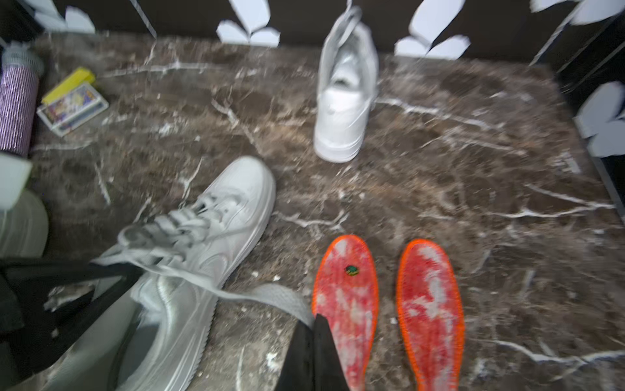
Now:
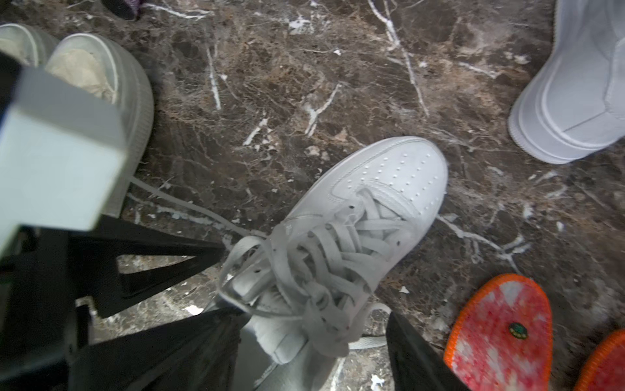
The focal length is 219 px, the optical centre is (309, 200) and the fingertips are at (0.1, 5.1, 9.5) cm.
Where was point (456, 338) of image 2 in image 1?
[315, 294]
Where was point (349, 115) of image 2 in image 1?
[213, 176]
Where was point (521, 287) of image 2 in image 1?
[346, 241]
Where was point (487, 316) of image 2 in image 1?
[331, 269]
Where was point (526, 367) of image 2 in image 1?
[361, 291]
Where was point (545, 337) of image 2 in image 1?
[369, 267]
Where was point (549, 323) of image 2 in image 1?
[369, 256]
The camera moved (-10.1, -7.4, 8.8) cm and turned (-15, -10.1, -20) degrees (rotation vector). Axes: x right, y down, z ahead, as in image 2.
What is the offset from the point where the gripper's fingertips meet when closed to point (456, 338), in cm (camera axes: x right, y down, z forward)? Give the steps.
Match in image 1: (315, 294)
Lens distortion: small
With the camera's turn undone = (315, 294) rotated by (15, 10.1, 20) degrees = (331, 236)
Disparity in x = 331 - 456 = -125 px
Pixels from centre = 331 - 309 = 22 px
Depth = (focal length * move right - pixels from centre * move ahead) / disparity = (219 * (-10.1) - 22 * 8.8) / (-125) = (-2211.9 - 193.6) / (-125) = -2405.5 / (-125) = 19.2 cm
Right of the camera: about 12.9 cm
Down from the camera: about 11.2 cm
Offset = (right, down, depth) - fingertips = (12.9, 11.2, 19.2) - (0.1, 5.1, 9.5) = (12.8, 6.1, 9.7) cm
Is that point where the fingertips would close? no
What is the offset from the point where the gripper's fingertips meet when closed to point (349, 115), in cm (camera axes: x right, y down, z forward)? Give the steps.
Match in image 1: (213, 176)
Lens distortion: small
With the camera's turn undone = (213, 176) rotated by (15, 10.1, 20) degrees = (274, 92)
Disparity in x = 274 - 349 = -75 px
Pixels from centre = 274 - 309 = -35 px
Depth = (focal length * move right - pixels from centre * move ahead) / disparity = (219 * (-10.1) - (-35) * 8.8) / (-75) = (-2211.9 - (-308)) / (-75) = -1903.9 / (-75) = 25.4 cm
Right of the camera: about 4.6 cm
Down from the camera: about -9.2 cm
Offset = (right, down, depth) - fingertips = (4.6, -9.2, 25.4) - (0.1, 5.1, 9.5) = (4.5, -14.3, 15.9) cm
Is that point where the fingertips would close? no
